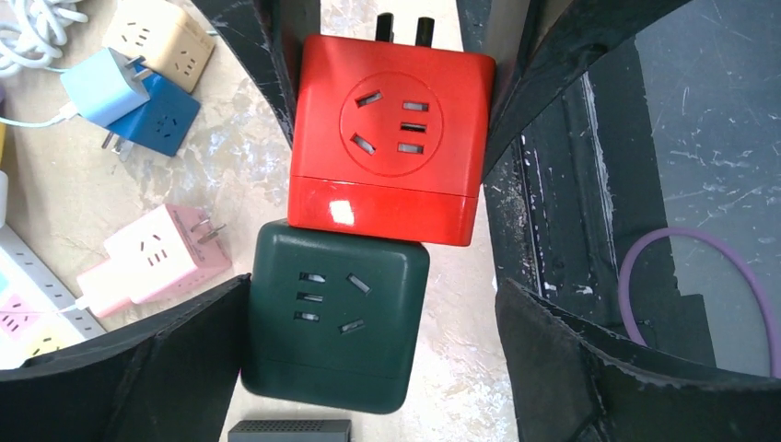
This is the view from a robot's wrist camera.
**Question:** To open up the sideways distance to the long white power strip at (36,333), should the arm shift left or right as seen by the wrist camera?
**Answer:** Right.

**Question:** From the camera's own point of view, is the long white power strip toward its right or left?
**Answer:** Left.

